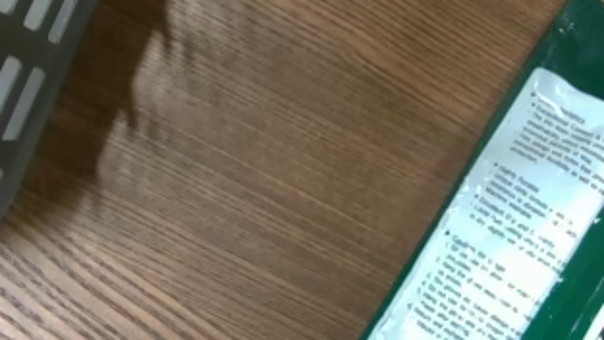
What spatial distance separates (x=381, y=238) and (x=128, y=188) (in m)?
0.11

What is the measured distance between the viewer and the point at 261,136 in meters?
0.26

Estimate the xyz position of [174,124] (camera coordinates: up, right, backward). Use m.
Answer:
(0.019, -0.053, -0.264)

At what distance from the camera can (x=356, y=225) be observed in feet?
0.85

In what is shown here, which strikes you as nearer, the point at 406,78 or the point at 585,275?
the point at 585,275

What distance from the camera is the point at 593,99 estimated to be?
25.0 cm

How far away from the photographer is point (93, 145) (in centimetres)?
26.6

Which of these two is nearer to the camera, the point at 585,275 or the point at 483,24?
the point at 585,275

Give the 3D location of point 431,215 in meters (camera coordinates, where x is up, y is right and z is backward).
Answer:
(-0.019, 0.054, -0.259)

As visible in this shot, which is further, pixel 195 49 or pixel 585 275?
pixel 195 49

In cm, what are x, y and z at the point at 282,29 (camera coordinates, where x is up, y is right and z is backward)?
(5.9, -0.8, -26.4)

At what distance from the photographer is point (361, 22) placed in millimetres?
263

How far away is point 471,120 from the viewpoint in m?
0.26

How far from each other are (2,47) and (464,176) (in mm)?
170

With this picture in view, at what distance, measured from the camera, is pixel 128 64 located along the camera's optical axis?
0.874ft

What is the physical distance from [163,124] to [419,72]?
110mm

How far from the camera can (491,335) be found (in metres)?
0.24

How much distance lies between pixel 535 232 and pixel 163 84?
16.3cm

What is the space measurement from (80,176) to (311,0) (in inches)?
4.80

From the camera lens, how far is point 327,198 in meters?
0.26

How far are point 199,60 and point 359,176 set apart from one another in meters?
0.08
